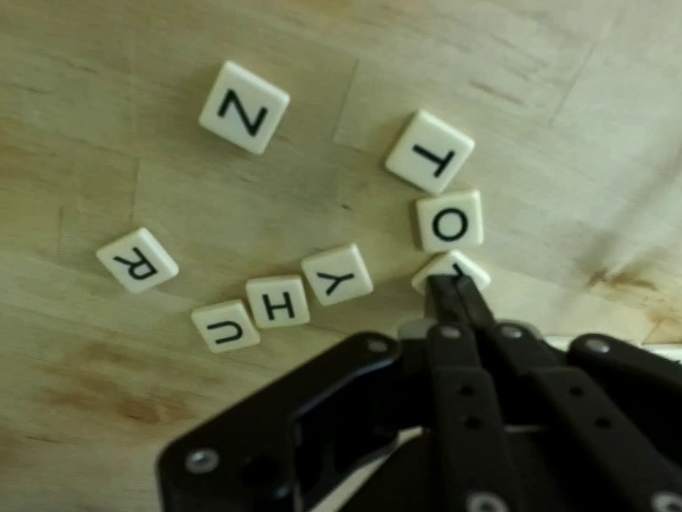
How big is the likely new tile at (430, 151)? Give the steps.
True span ≈ 1.9 cm
Edges: (411, 183), (448, 124)
Apparent span = √((448 − 411)² + (183 − 124)²) = 70 px
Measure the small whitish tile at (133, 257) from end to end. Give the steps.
True span ≈ 1.8 cm
Edges: (119, 239), (156, 285)
Apparent span = √((156 − 119)² + (285 − 239)²) = 59 px
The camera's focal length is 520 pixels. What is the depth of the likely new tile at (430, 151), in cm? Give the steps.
Depth = focal length × true span / apparent span = 520 × 1.9 / 70 = 14.1 cm
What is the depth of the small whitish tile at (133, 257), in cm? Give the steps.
Depth = focal length × true span / apparent span = 520 × 1.8 / 59 = 15.9 cm
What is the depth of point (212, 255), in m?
0.169
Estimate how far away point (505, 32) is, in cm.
13.2
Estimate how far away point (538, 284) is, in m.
0.175
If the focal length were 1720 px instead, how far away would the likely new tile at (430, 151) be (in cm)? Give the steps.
Depth = focal length × true span / apparent span = 1720 × 1.9 / 70 = 46.7 cm
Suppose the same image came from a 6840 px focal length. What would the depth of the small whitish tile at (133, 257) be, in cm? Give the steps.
Depth = focal length × true span / apparent span = 6840 × 1.8 / 59 = 208.7 cm
